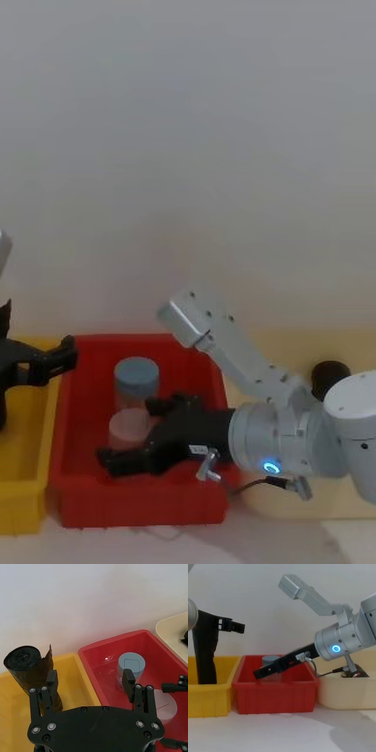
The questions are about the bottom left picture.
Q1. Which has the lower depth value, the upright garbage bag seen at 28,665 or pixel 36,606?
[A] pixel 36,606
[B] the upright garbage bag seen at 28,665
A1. B

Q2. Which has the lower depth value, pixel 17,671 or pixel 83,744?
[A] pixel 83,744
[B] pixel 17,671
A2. A

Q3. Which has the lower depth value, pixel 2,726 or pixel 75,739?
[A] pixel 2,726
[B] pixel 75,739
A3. B

